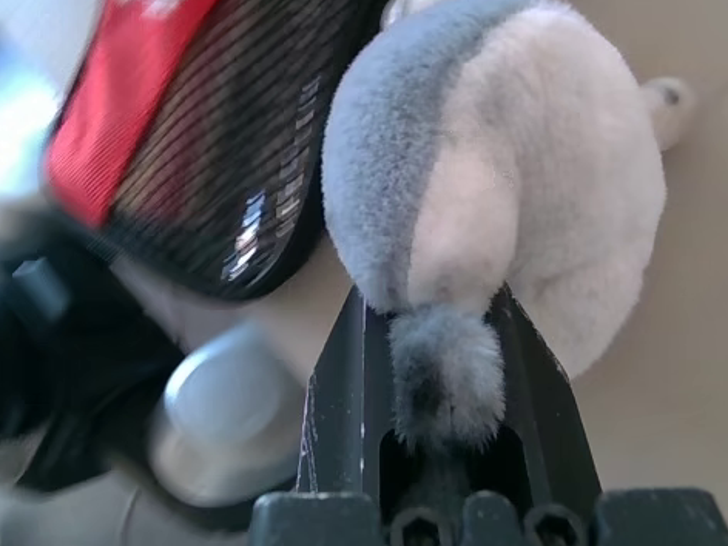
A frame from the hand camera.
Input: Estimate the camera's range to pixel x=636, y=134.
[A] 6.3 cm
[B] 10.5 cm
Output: B
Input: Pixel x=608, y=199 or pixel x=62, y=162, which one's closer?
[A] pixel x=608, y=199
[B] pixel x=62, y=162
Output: A
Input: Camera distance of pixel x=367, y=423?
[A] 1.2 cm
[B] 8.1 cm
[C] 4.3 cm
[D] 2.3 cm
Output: B
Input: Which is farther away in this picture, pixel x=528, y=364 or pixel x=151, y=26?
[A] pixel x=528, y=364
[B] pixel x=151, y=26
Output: B
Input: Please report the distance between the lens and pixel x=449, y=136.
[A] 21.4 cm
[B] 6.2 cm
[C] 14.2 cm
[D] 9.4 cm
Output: D
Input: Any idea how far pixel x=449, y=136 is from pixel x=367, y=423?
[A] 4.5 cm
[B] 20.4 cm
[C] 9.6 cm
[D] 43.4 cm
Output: A
